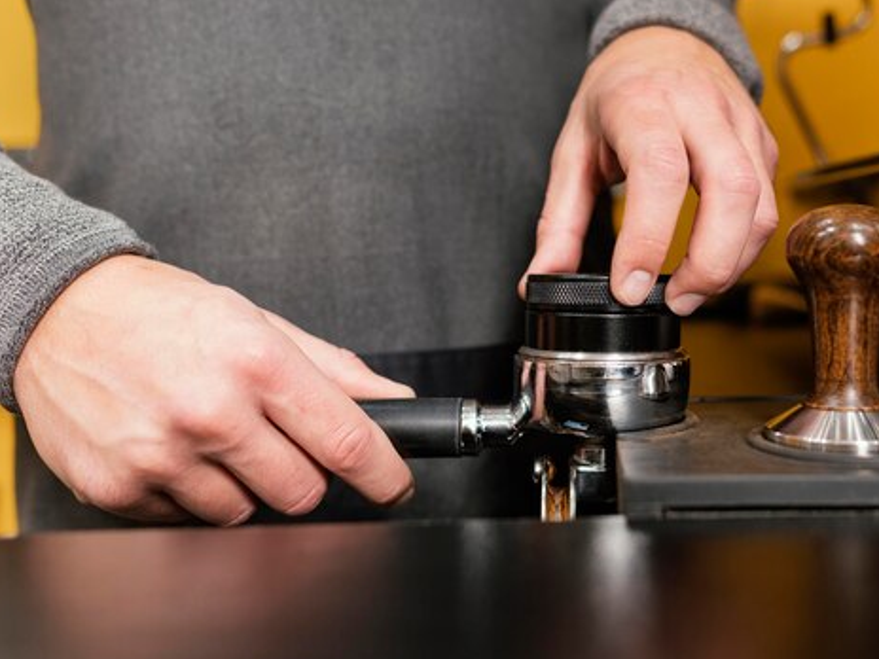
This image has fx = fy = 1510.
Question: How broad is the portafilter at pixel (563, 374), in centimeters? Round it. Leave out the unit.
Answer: 7

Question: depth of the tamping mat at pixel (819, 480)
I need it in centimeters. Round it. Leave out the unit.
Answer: 53

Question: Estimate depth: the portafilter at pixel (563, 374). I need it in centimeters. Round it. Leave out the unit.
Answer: 59

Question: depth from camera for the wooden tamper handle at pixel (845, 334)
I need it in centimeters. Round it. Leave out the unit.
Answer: 58

